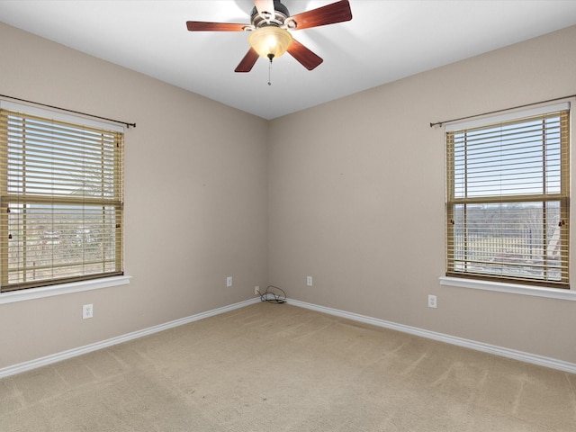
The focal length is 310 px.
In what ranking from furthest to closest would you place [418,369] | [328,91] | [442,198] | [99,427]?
[328,91] → [442,198] → [418,369] → [99,427]

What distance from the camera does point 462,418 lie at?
1.87m

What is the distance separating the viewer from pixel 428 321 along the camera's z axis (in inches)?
123

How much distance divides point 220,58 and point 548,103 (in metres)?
2.82

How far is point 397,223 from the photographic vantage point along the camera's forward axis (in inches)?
132

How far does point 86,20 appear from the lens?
2.32m

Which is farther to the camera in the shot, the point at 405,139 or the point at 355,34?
the point at 405,139

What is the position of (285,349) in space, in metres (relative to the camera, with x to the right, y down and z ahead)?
(-0.02, 1.22, 2.84)

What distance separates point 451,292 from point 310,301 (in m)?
1.75

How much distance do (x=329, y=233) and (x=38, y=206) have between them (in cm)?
293

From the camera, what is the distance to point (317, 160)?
404 cm

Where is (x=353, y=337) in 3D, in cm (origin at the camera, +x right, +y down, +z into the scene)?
(65, 122, 311)

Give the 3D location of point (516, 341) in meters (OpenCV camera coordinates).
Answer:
(1.94, 1.07, 2.64)

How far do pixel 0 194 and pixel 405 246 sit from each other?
11.8 feet

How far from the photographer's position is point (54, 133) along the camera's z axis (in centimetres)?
264

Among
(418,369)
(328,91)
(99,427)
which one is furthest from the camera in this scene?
(328,91)

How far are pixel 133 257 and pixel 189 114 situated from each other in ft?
5.61

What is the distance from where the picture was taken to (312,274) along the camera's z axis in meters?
4.09

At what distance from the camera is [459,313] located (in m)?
2.94

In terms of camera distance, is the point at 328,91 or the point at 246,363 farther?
the point at 328,91

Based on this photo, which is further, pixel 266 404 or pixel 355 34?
pixel 355 34

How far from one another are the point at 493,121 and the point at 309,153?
6.76 feet

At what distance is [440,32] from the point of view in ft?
8.14
